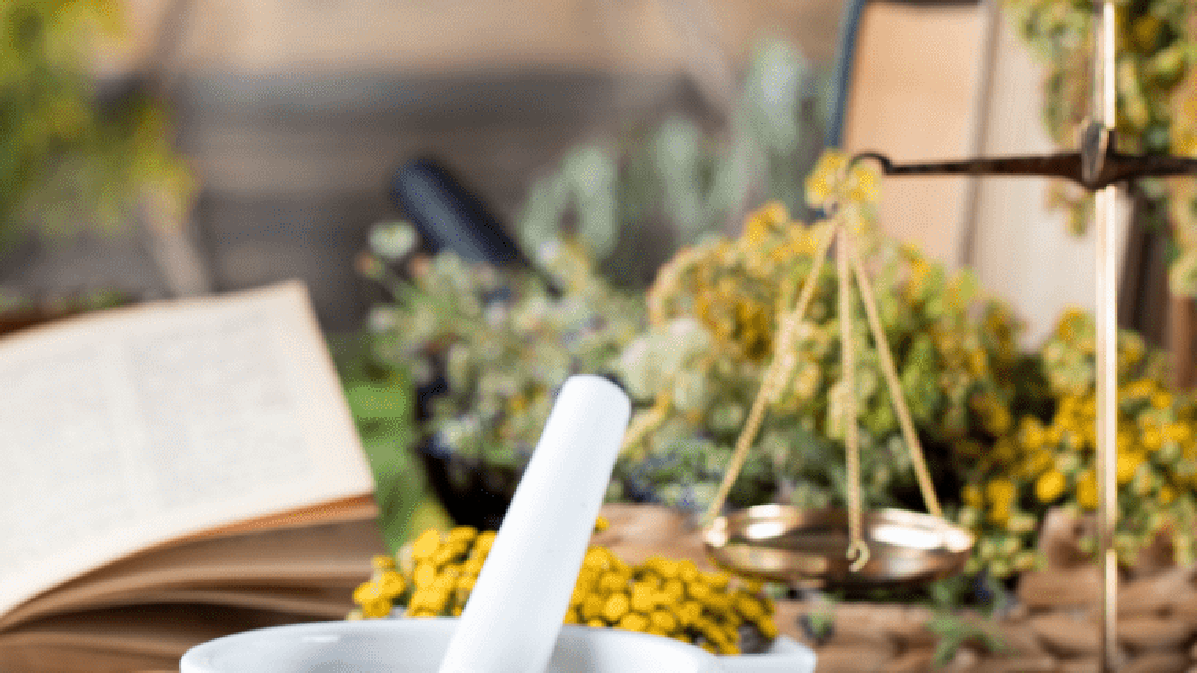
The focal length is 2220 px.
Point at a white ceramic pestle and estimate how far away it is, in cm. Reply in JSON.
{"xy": [535, 554], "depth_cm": 54.3}
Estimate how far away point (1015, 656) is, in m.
0.679
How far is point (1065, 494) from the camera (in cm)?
69.1
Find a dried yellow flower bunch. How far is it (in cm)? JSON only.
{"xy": [593, 593], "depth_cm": 62.0}
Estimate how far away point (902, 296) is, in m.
0.717
